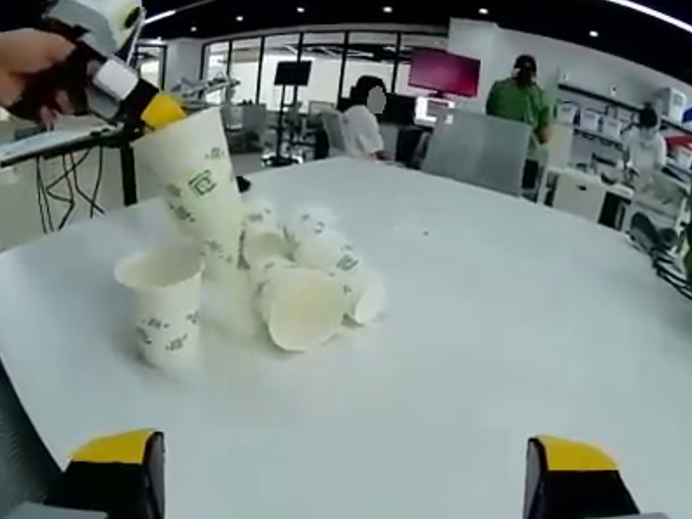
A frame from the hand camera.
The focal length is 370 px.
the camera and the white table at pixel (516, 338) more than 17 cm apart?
yes

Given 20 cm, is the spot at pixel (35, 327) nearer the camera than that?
no

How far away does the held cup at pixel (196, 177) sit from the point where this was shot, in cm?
23.9 cm

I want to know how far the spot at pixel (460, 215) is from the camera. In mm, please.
785 mm

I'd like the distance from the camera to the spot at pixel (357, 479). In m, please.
0.203 m

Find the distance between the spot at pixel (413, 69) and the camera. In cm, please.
277.2 cm

